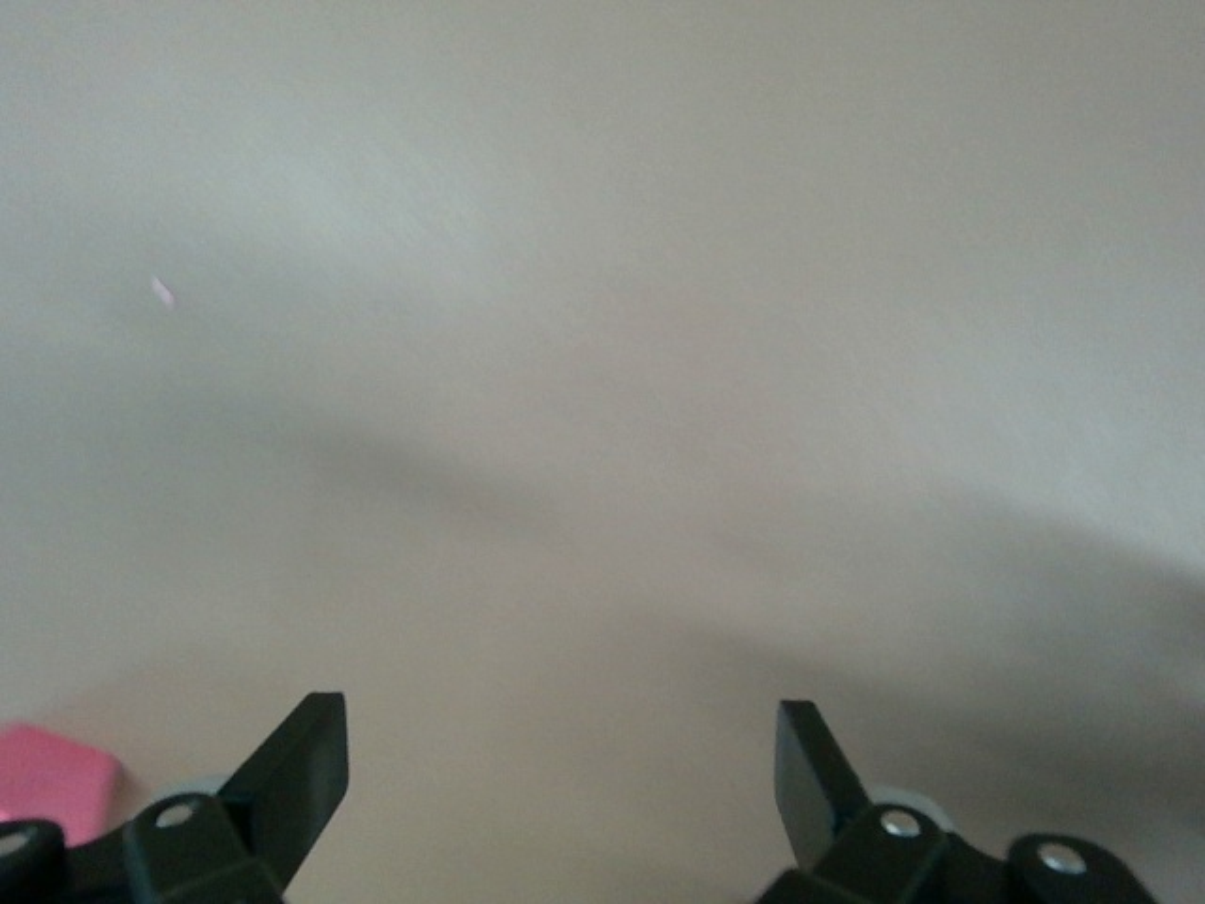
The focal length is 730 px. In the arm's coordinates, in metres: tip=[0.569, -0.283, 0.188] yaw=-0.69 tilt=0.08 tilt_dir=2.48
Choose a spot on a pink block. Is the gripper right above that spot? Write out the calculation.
Pink block: pixel (49, 773)
Going straight down, the gripper lands at: (621, 550)
Error right in the picture ≈ -0.298 m
Error up in the picture ≈ -0.112 m
Picture right, in the arm's axes = (cos(yaw), sin(yaw)) = (cos(-0.69), sin(-0.69)) = (0.771, -0.637)
Picture up, in the arm's axes = (-sin(yaw), cos(yaw)) = (0.637, 0.771)
Move = error right × picture right + error up × picture up = -0.298 × (0.771, -0.637) + (-0.112) × (0.637, 0.771) = (-0.301, 0.103) m
New position = tip + move = (0.569, -0.283) + (-0.301, 0.103) = (0.268, -0.180) m
Distance to move = √((-0.301)² + 0.103²) = 0.318 m
Lined up (within 0.02 m)? 0.318 ≥ 0.02, so no
